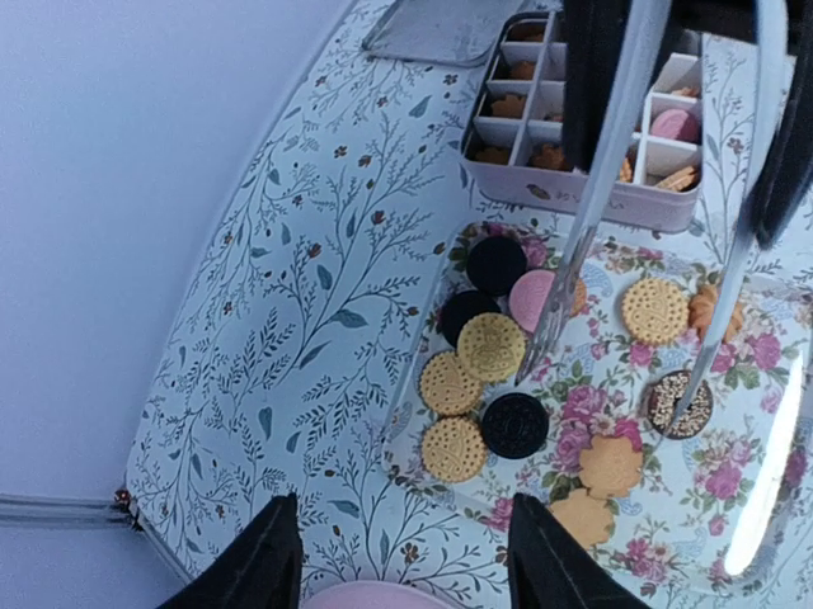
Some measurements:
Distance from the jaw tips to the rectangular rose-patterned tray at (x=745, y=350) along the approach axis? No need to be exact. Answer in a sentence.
Only counting the approach direction, the rectangular rose-patterned tray at (x=745, y=350) is forward of the fingertip plane by 5 inches.

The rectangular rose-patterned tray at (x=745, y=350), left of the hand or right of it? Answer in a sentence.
Relative to the gripper, the rectangular rose-patterned tray at (x=745, y=350) is on the right.

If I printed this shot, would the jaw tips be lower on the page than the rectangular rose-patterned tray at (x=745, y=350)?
Yes.

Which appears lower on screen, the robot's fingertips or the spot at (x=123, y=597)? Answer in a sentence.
In the picture, the spot at (x=123, y=597) appears lower than the robot's fingertips.

